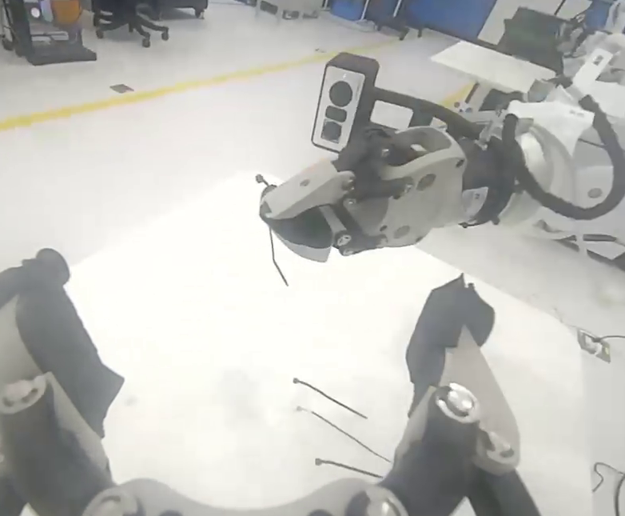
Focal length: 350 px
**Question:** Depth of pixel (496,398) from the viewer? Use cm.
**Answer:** 9cm.

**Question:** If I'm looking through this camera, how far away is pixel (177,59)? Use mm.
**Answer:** 2943mm.

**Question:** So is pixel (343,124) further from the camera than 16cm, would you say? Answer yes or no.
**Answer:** Yes.

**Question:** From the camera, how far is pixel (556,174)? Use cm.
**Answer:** 25cm.

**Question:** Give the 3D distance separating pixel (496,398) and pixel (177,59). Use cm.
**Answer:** 353cm.

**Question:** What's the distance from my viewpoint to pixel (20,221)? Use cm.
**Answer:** 120cm.

